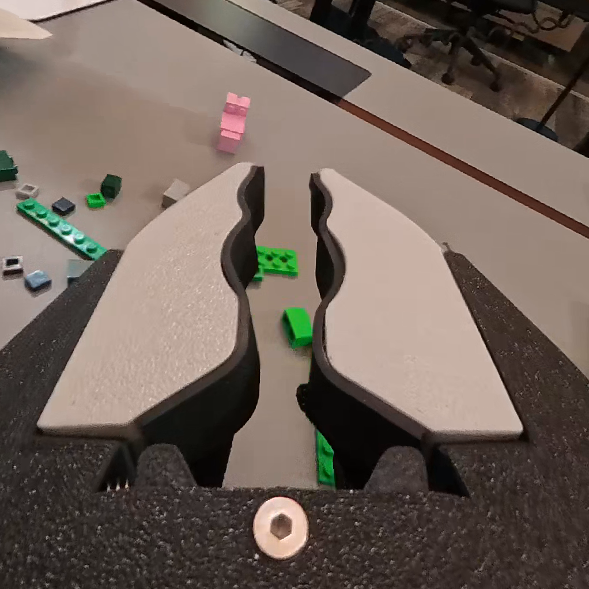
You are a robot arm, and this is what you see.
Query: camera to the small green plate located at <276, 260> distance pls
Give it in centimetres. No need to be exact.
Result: 25 cm
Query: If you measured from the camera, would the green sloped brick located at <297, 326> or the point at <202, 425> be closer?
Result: The point at <202, 425>
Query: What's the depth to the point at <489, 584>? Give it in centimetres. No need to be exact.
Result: 5 cm
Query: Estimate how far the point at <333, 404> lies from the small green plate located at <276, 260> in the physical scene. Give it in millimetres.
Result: 177 mm
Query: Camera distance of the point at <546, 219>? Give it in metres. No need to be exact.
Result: 0.37 m
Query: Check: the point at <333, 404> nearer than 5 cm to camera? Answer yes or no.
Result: No
